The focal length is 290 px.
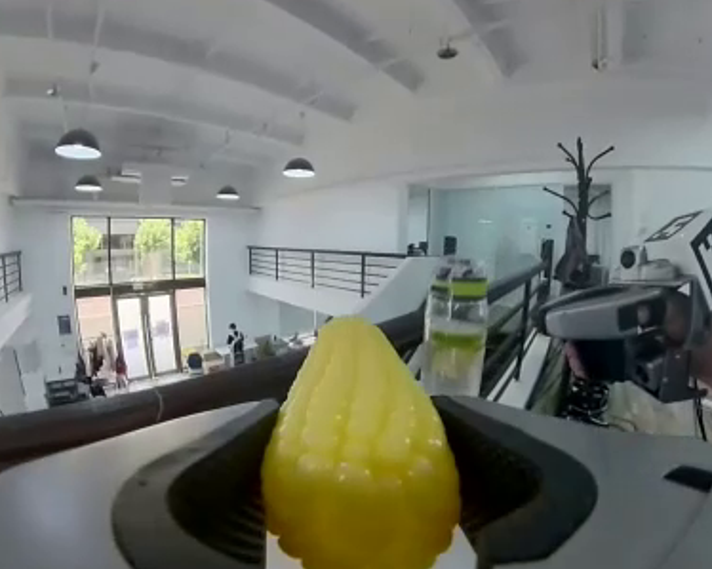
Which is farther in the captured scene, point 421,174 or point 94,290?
point 94,290

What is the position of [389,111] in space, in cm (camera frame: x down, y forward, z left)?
(-301.5, 448.5, -59.1)

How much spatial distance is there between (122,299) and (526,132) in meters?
8.864

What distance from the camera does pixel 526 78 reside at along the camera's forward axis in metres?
2.984

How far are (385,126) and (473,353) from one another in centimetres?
515.6

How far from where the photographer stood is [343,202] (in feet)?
18.166

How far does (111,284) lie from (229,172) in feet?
13.205

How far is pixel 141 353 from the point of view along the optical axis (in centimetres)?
635.1

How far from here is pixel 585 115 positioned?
2733 mm

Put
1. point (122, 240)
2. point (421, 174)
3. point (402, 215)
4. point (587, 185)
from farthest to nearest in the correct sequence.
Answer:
point (122, 240) > point (402, 215) > point (421, 174) > point (587, 185)

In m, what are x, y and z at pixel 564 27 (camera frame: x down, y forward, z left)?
(-2.712, 1.992, -2.271)

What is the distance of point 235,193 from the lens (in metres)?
5.863

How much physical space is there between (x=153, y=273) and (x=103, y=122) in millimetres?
3793

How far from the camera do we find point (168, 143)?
16.542 feet

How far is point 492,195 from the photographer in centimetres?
499.1

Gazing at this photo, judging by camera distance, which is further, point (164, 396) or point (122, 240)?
point (122, 240)

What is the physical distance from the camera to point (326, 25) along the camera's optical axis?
2505 mm

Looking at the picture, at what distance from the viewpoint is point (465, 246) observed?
5472mm

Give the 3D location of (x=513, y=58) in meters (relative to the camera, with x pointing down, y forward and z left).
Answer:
(-2.887, 2.804, -2.051)

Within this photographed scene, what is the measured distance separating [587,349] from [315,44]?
4.198 meters

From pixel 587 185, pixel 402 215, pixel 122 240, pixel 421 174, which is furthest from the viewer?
pixel 122 240

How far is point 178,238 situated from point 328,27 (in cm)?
612.0

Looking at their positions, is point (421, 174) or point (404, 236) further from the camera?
point (404, 236)
